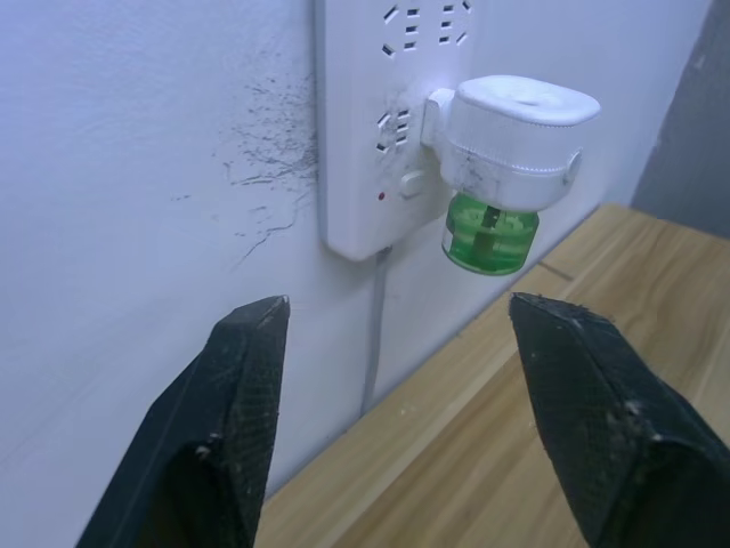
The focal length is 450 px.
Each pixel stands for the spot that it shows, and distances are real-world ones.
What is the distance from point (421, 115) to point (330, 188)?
50 millimetres

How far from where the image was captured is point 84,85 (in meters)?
0.123

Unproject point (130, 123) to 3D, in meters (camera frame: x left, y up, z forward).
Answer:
(0.073, 0.046, 0.137)

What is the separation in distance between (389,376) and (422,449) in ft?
0.197

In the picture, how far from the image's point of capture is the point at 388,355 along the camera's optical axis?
0.340 meters

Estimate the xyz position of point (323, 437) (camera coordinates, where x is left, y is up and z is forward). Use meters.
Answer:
(0.030, -0.118, 0.321)

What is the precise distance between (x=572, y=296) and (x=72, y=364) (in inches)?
16.63

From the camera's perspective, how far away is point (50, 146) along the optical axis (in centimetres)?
12.5

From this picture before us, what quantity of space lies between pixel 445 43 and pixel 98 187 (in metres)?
0.139

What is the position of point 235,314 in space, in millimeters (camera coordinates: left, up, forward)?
(24, -8, 83)

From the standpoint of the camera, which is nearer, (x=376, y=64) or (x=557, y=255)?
(x=376, y=64)

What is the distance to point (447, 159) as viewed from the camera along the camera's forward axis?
0.179m

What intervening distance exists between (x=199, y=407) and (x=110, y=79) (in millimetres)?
110

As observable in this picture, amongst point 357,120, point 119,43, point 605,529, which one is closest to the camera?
point 605,529

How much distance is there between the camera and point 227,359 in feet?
0.229

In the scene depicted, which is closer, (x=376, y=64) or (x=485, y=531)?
(x=376, y=64)

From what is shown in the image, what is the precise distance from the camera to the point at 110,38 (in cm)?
12.2

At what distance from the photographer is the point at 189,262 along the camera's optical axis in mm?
174

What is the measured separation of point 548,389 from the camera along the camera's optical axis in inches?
3.25

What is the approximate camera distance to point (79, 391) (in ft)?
0.545

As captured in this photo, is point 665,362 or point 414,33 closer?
point 414,33

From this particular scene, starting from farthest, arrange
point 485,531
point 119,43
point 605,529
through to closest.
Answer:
point 485,531 → point 119,43 → point 605,529

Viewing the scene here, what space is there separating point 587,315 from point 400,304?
0.239m
